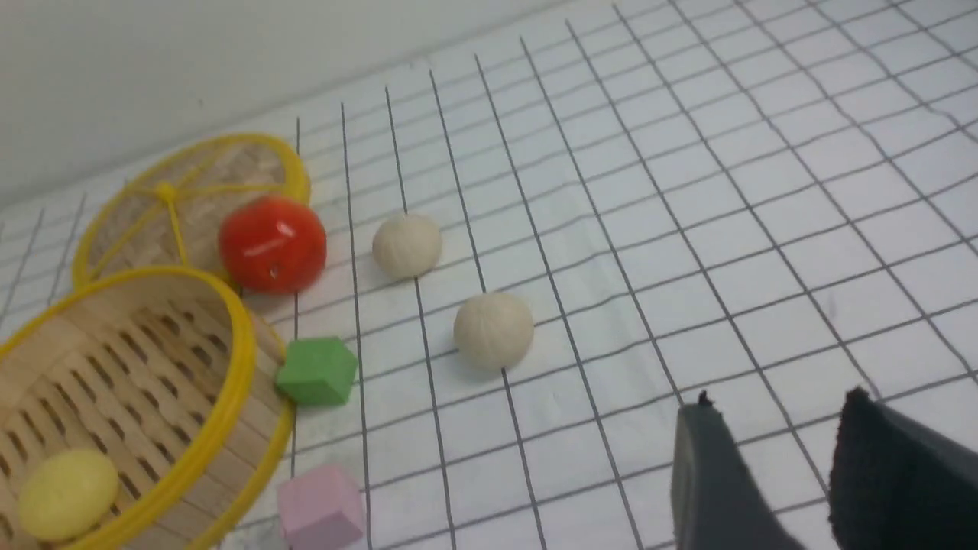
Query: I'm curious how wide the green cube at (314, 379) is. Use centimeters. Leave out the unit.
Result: 5
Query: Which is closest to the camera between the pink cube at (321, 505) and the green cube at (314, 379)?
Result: pink cube
